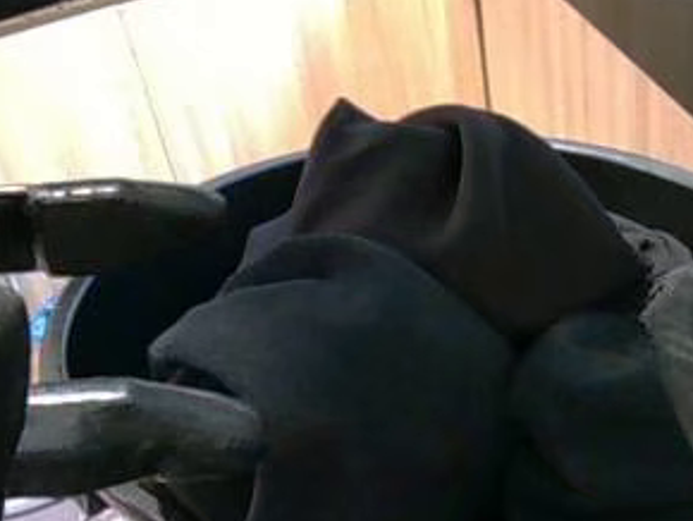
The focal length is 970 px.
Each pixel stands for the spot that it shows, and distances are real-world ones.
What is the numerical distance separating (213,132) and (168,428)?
3.579 ft

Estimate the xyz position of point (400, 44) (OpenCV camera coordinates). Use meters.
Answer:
(0.062, -0.258, 1.200)

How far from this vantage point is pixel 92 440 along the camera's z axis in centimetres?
18.7

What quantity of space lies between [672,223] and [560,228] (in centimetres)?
10.6

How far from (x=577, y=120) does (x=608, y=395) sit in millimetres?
698

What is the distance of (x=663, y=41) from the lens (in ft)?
2.381

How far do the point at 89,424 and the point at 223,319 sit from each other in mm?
76

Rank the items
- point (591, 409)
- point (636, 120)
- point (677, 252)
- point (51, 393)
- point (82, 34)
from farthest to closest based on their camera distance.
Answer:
point (82, 34)
point (636, 120)
point (677, 252)
point (591, 409)
point (51, 393)

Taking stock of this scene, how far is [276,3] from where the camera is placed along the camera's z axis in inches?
46.66

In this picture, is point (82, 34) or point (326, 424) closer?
point (326, 424)

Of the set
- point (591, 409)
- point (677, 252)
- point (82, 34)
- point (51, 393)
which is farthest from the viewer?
point (82, 34)

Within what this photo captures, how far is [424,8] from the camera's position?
3.872 feet

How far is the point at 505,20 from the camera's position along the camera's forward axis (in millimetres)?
1090

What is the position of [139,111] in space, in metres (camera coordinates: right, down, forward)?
(-0.269, -0.193, 1.252)

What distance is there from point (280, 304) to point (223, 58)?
100.2 centimetres

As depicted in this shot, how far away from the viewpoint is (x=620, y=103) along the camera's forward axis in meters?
0.813

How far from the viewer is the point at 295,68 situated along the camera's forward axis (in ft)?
4.004

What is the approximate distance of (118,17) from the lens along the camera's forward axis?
119.9 cm

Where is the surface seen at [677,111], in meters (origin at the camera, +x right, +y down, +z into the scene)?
(0.225, -0.101, 0.695)

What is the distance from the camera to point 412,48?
120.1cm

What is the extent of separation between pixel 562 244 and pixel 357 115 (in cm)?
8.0

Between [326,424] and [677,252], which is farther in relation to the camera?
[677,252]

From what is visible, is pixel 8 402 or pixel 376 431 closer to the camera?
pixel 8 402
